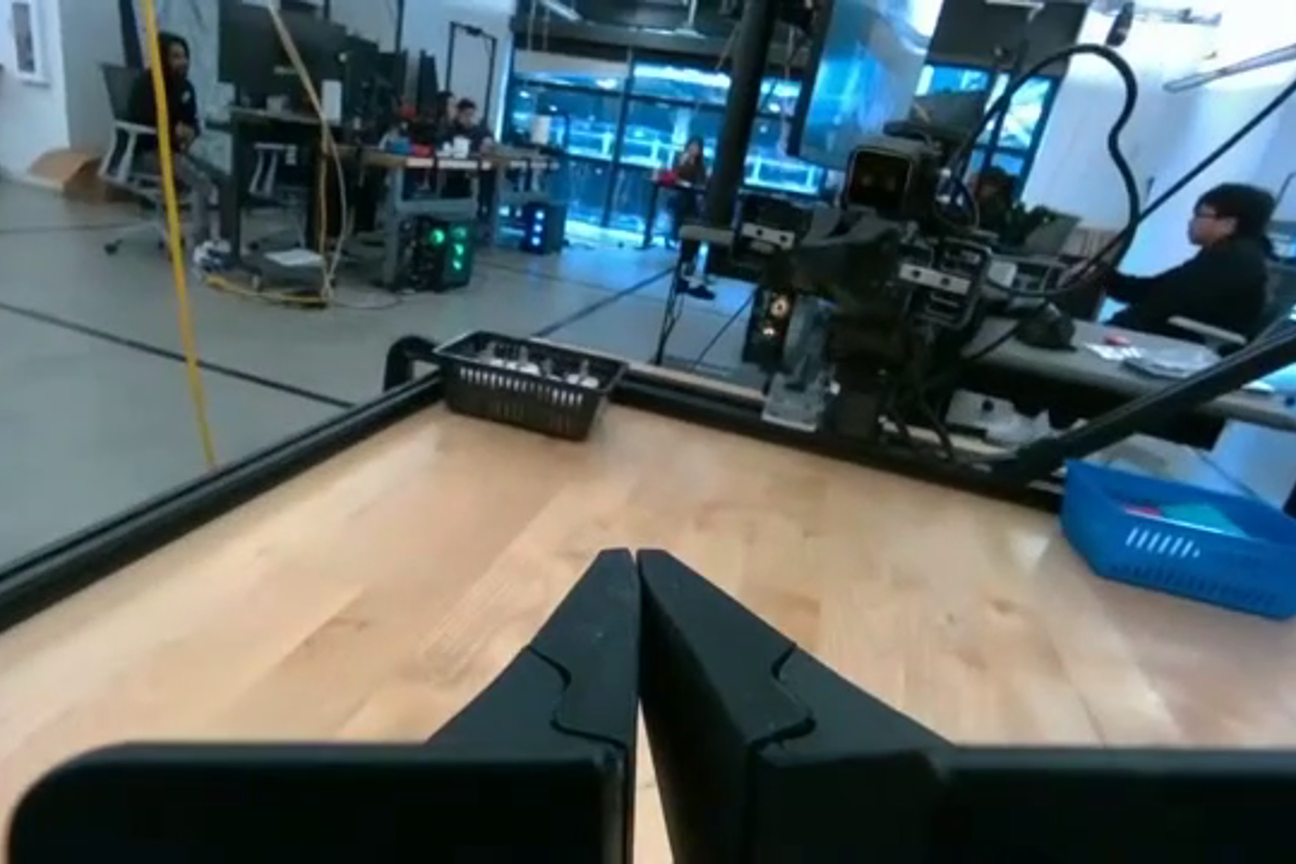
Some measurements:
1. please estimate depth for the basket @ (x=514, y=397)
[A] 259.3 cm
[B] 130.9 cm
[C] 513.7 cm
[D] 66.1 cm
[D]
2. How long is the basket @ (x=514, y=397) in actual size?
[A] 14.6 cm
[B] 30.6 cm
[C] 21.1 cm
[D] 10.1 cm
[A]
